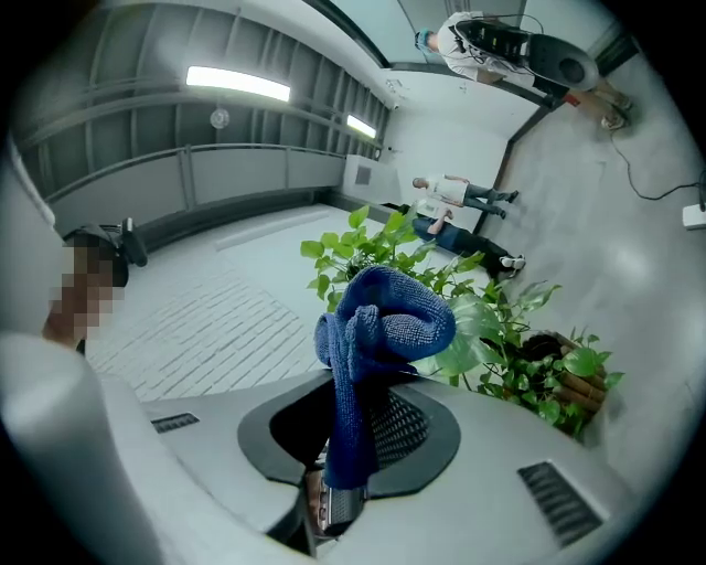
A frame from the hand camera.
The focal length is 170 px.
- I'm trying to tell which is farther from the camera, the cloth near 381,326 or the point at 224,281.
- the point at 224,281
- Need depth of the point at 362,194 from the camera. No need to be exact.
- about 3372 mm
- Estimate the true distance between the point at 317,304 and the point at 492,237. No need to be exact.
- about 4321 mm
